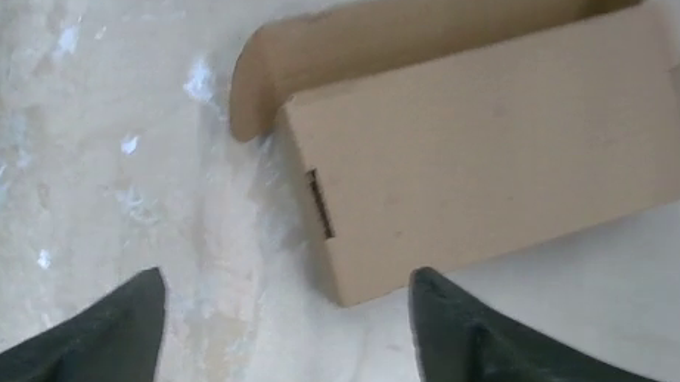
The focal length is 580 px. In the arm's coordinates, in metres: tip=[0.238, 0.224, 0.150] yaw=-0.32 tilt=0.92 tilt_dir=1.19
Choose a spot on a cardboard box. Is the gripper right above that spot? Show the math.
Cardboard box: pixel (465, 121)
Where the gripper would land: (263, 260)
Gap right in the image ≈ 0.085 m
Gap up in the image ≈ 0.061 m
Image right, in the arm's axes = (cos(yaw), sin(yaw)) = (cos(-0.32), sin(-0.32)) = (0.949, -0.315)
Image up, in the arm's axes = (-sin(yaw), cos(yaw)) = (0.315, 0.949)
Move = gap right × image right + gap up × image up = 0.085 × (0.949, -0.315) + 0.061 × (0.315, 0.949) = (0.100, 0.031) m
Target = tip + move = (0.238, 0.224) + (0.100, 0.031) = (0.338, 0.255) m
Distance to move = √(0.100² + 0.031²) = 0.105 m
Lined up (within 0.02 m)? 0.105 ≥ 0.02, so no
